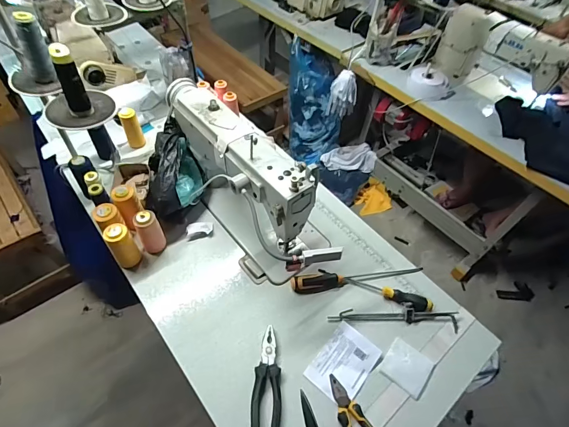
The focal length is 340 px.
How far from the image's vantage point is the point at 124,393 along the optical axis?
1.25m

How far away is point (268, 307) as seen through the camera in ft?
2.36

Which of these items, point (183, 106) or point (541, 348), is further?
point (541, 348)

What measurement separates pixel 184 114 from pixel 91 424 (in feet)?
3.71

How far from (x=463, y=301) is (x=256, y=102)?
1351 mm

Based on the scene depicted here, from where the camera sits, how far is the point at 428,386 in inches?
25.03

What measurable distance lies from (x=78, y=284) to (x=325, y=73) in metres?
1.42

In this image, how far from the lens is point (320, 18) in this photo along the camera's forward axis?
1.54 meters

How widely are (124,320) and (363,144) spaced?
1.35m

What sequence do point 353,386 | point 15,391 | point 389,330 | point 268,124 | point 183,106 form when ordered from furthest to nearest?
point 268,124 > point 15,391 > point 183,106 > point 389,330 > point 353,386

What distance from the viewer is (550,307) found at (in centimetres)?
151.9

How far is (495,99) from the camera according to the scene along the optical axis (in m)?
1.19

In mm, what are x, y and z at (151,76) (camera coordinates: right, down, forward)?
(-460, -471, 1165)

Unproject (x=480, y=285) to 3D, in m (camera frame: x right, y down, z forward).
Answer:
(0.897, 0.329, 1.550)

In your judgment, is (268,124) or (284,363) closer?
(284,363)

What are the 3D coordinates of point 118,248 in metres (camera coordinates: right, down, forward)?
(-0.344, 0.073, 0.702)

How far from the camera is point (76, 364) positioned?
4.192 ft

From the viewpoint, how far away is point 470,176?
5.702 feet

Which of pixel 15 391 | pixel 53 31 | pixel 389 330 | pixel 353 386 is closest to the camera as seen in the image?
pixel 353 386

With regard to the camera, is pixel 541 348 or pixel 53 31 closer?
pixel 53 31

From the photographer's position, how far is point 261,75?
6.139 ft

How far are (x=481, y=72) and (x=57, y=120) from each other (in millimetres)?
1457

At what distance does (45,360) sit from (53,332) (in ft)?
0.33
